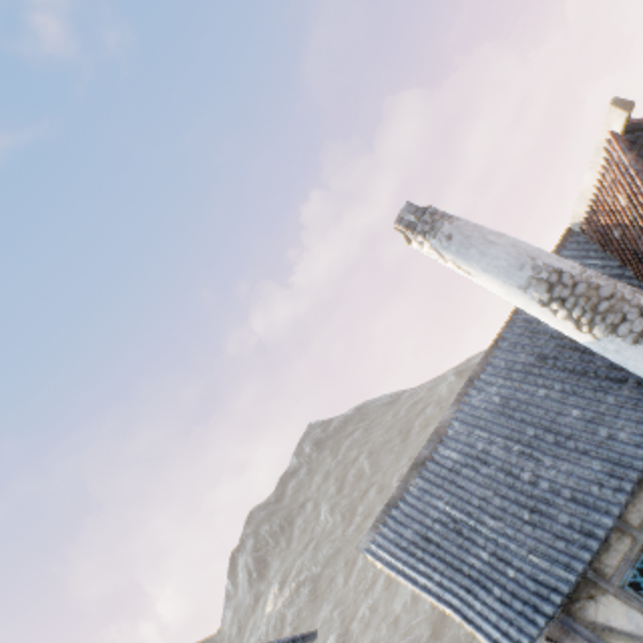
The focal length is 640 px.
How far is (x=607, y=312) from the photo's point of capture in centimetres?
945

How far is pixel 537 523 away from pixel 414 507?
2.48m

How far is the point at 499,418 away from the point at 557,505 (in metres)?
2.16

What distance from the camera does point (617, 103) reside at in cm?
1028

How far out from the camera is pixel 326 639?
64.7 meters

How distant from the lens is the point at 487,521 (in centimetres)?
1045

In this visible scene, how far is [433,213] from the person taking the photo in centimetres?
1077

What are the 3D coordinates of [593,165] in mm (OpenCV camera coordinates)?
(4619, -2574, 11583)

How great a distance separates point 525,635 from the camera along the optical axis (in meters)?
8.69

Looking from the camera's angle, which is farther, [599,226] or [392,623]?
[392,623]

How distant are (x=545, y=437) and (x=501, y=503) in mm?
1344

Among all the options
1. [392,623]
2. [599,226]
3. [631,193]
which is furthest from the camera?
[392,623]

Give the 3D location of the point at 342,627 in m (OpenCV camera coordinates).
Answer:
(2.06, 31.91, 63.68)

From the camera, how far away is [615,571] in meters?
9.18

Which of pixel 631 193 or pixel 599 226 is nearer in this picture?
pixel 631 193

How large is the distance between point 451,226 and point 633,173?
2.81 meters

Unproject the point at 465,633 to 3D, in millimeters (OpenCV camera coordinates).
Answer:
(9606, 21260, 41945)

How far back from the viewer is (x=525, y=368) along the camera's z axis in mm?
12001

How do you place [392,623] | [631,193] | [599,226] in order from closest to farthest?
[631,193], [599,226], [392,623]

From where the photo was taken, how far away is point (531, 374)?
1180cm

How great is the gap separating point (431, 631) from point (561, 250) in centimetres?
4093

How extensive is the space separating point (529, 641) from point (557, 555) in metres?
1.29
